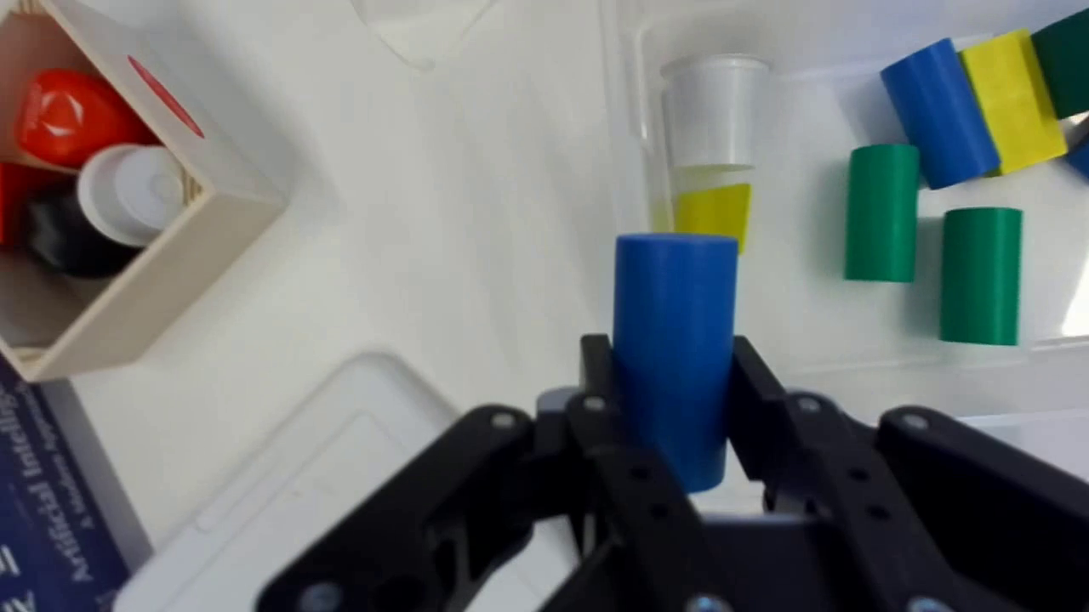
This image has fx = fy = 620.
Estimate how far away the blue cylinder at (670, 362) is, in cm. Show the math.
True size ≈ 2.8 cm
Edges: (614, 360), (730, 365)
Size in pixels = √((730 - 614)² + (365 - 360)²) = 116 px
Depth = focal length × true size / size in pixels = 620 × 2.8 / 116 = 15.0 cm
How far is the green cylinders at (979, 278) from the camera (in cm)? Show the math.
True size ≈ 5.9 cm
Edges: (977, 343), (983, 207)
Size in pixels = √((983 - 977)² + (343 - 207)²) = 136 px
Depth = focal length × true size / size in pixels = 620 × 5.9 / 136 = 26.9 cm
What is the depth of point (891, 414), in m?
0.122
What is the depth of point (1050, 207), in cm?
29.5
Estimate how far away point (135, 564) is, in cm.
36.3
